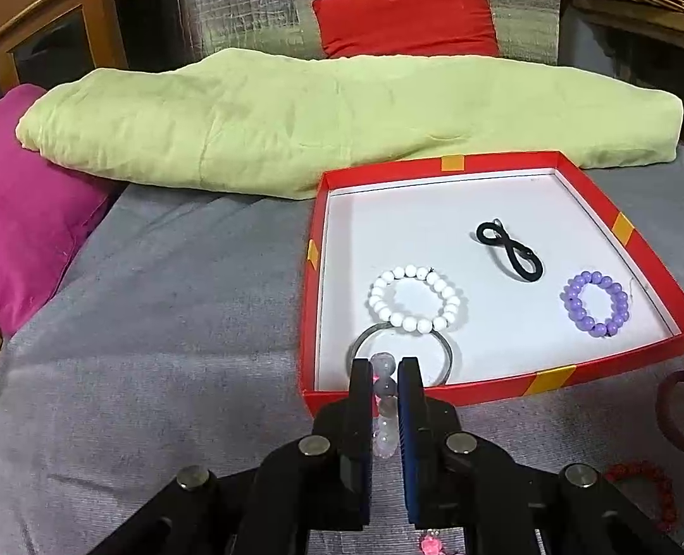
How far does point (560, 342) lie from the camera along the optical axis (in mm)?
222

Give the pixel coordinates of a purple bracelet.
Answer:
(596, 303)

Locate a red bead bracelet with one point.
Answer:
(648, 490)

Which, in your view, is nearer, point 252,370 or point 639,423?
point 639,423

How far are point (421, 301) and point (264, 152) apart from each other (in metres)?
0.229

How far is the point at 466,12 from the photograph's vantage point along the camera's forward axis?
0.701 meters

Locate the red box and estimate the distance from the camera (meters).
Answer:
(617, 365), 0.186 meters

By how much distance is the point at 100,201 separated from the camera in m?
0.440

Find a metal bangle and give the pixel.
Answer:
(445, 363)

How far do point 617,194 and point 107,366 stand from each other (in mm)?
534

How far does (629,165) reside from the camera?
0.396 metres

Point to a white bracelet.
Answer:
(418, 296)

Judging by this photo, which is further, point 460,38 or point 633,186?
point 460,38

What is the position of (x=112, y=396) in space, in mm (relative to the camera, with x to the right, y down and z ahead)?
(-174, 89, 246)

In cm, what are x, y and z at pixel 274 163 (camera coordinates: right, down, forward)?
(-7.1, -11.7, 38.7)

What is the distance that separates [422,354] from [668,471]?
0.173 meters

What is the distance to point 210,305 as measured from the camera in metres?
0.307

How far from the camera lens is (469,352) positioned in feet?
0.756

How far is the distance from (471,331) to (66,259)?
1.482 ft

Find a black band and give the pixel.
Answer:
(509, 250)

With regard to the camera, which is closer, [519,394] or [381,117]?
[519,394]

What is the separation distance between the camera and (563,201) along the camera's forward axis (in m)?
0.340

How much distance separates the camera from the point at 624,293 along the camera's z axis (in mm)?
230
